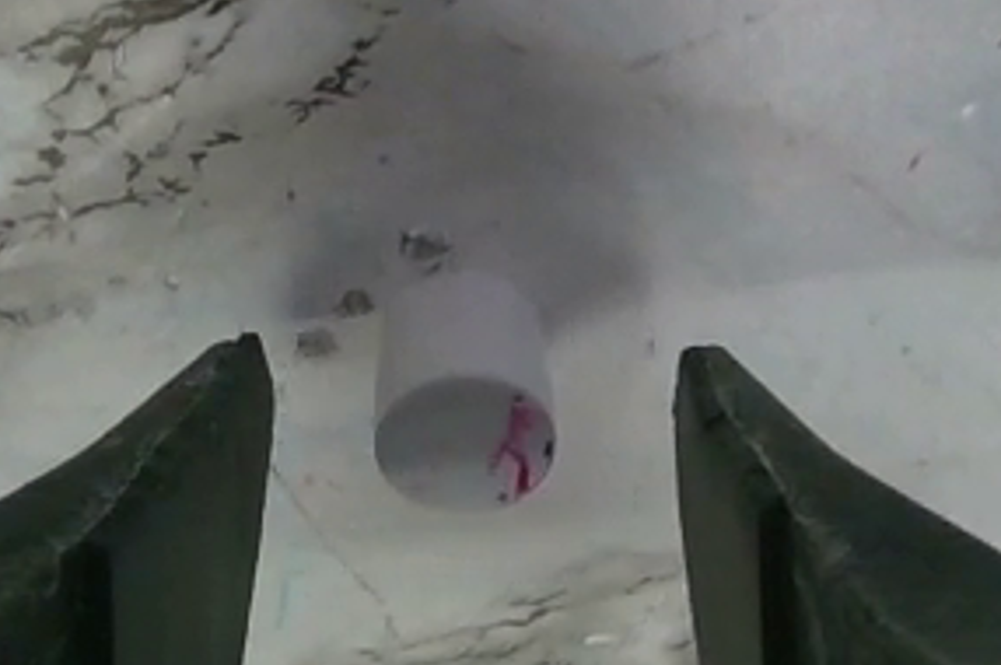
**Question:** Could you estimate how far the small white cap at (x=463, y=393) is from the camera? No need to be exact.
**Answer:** 6 in.

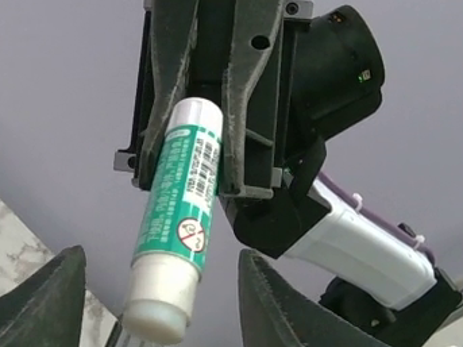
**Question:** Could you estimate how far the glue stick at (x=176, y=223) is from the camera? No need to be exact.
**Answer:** 6 in.

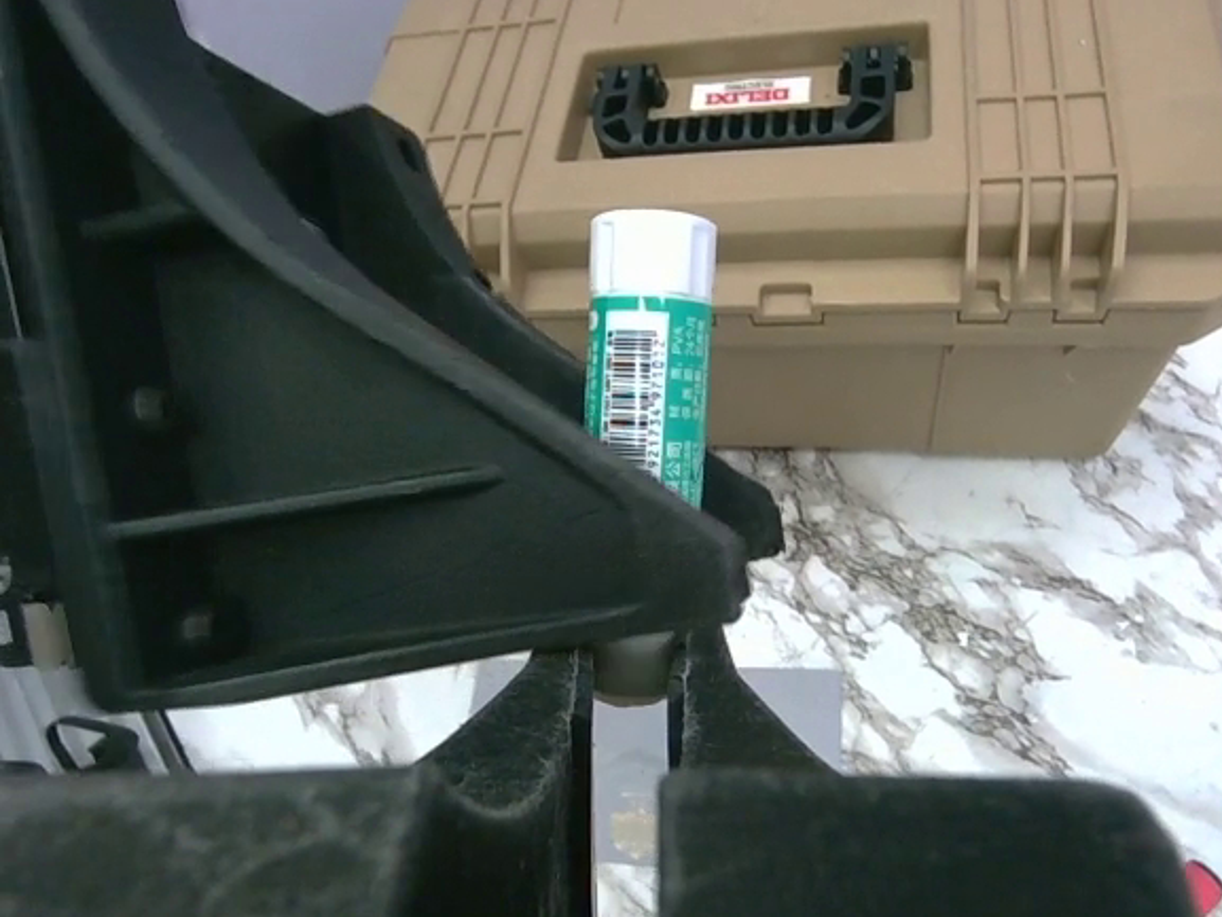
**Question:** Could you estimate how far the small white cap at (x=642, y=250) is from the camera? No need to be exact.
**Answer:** 5 in.

